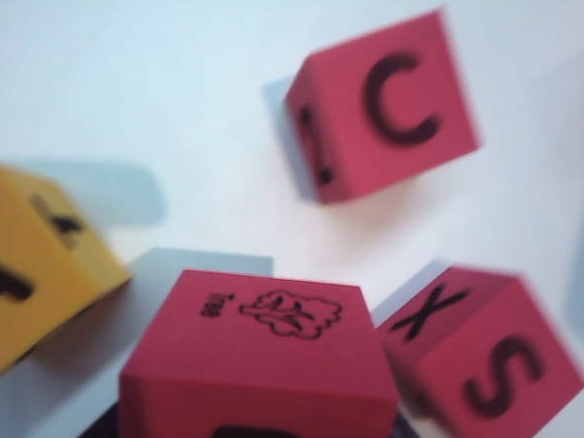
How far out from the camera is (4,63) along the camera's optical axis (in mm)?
183

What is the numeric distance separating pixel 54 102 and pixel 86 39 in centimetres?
2.9

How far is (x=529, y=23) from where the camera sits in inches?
8.53

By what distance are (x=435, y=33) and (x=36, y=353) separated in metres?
0.195

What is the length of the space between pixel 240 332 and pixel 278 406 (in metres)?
0.020

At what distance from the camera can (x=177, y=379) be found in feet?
0.264

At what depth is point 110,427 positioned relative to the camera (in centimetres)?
8.2

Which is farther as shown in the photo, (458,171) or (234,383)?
(458,171)

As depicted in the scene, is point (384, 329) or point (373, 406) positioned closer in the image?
point (373, 406)

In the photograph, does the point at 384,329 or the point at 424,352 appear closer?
the point at 424,352

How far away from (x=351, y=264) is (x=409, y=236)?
0.031 meters

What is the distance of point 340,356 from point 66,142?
150 mm

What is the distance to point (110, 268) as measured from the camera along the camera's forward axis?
0.556 feet

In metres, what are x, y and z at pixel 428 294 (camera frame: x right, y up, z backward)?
(0.061, -0.034, -0.202)

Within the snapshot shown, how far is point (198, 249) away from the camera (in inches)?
7.69

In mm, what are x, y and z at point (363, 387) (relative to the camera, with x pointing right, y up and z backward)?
(13, -31, -84)

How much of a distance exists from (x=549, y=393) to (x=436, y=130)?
0.349ft

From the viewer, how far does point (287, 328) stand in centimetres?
10.3

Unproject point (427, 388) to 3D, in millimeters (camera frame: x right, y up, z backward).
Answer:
(48, -61, -160)

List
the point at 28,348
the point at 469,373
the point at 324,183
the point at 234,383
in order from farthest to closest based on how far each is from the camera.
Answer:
the point at 324,183, the point at 469,373, the point at 28,348, the point at 234,383

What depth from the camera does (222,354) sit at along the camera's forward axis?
3.51 inches

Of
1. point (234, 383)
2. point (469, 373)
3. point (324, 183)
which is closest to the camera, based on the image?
point (234, 383)

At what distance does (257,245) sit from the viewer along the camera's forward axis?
0.199 meters
